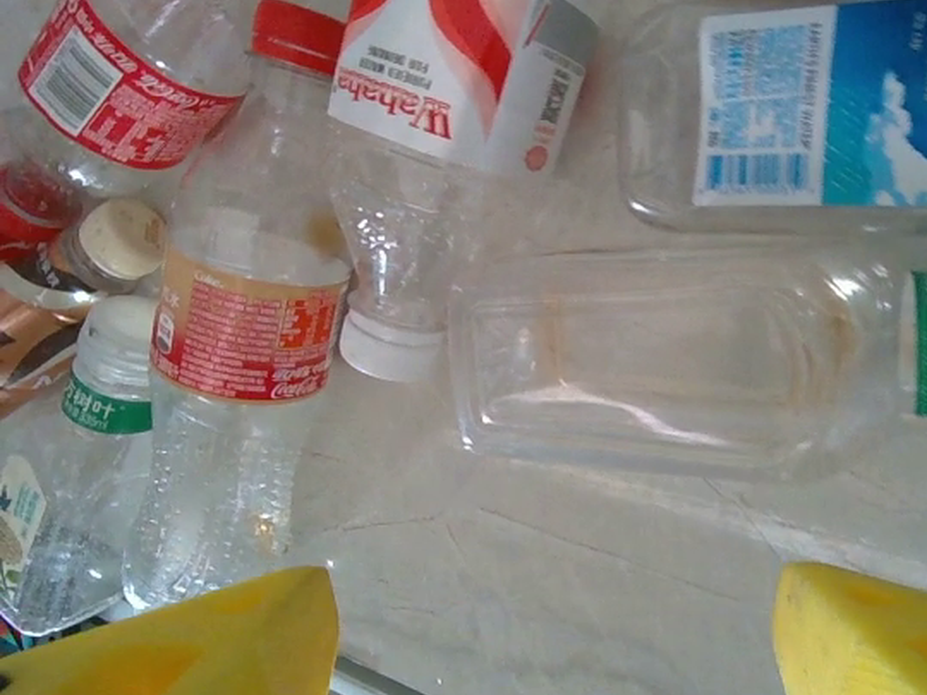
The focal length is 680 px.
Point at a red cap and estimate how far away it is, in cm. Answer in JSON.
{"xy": [296, 35], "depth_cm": 21.0}
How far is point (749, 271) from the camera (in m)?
0.20
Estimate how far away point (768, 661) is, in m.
0.22
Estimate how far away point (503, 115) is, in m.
0.17
